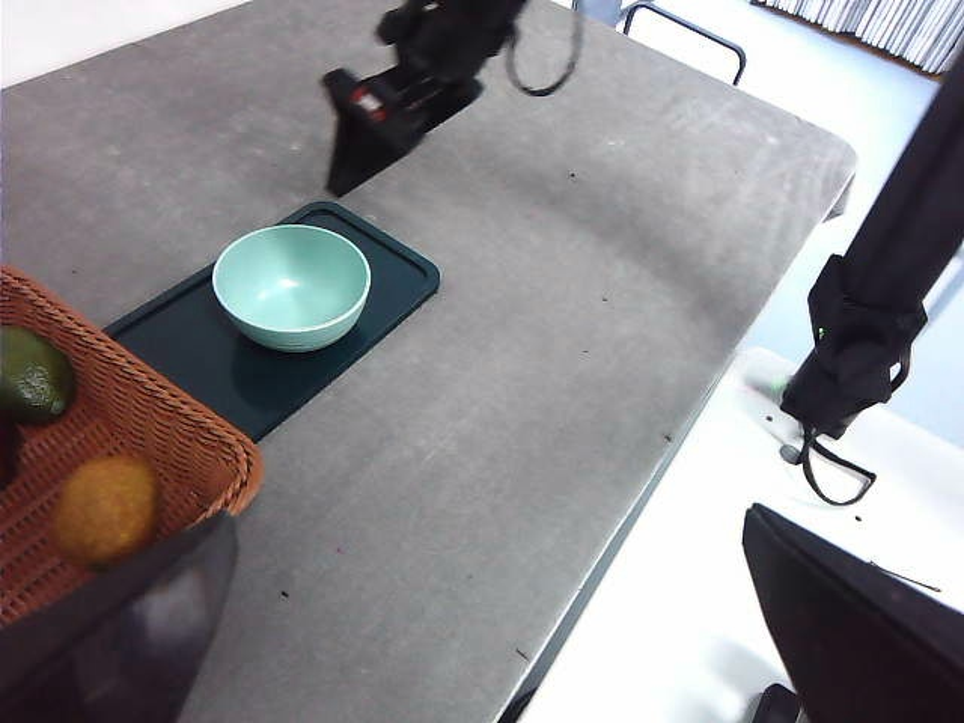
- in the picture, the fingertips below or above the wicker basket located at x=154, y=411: below
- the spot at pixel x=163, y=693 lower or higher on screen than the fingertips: lower
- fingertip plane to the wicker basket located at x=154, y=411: 319 millimetres
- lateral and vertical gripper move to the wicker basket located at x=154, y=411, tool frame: left by 231 millimetres and down by 123 millimetres
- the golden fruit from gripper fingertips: 374 millimetres
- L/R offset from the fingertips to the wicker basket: left by 231 millimetres
